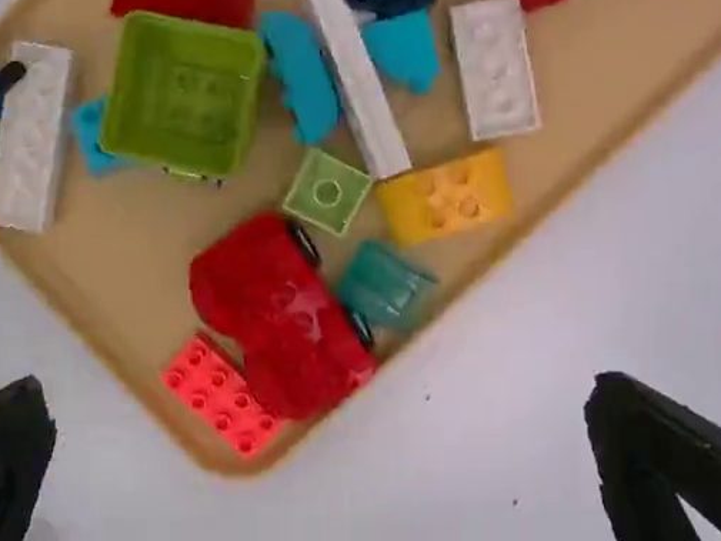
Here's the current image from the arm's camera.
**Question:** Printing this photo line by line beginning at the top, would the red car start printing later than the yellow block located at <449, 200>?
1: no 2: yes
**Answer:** 2: yes

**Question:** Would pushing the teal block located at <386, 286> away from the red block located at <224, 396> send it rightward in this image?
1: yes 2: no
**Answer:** 1: yes

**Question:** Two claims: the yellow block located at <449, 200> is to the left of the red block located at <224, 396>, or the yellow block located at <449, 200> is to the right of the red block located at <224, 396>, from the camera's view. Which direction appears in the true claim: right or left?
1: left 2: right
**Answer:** 2: right

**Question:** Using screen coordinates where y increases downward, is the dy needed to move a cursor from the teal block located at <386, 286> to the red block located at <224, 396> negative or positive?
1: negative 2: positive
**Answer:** 2: positive

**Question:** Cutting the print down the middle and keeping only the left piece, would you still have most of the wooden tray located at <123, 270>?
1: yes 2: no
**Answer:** 1: yes

